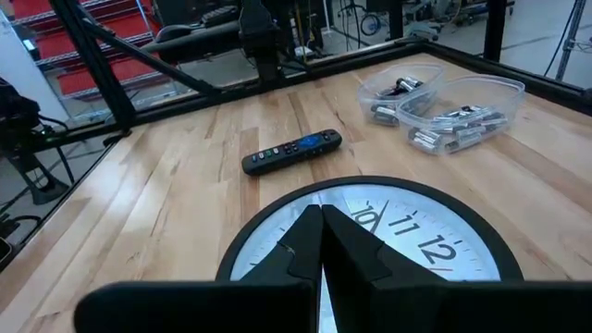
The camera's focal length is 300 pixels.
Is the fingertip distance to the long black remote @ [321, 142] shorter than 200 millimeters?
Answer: no
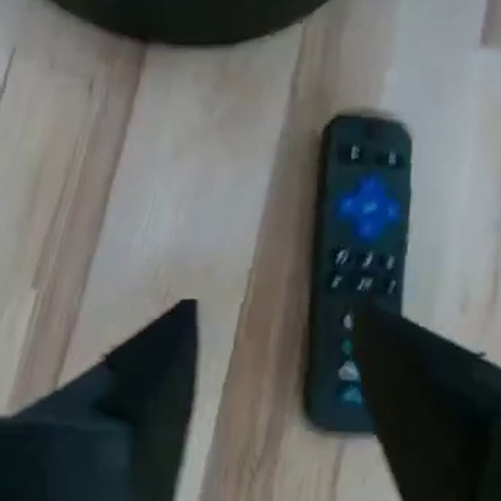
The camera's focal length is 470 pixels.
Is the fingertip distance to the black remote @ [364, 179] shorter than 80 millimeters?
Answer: no
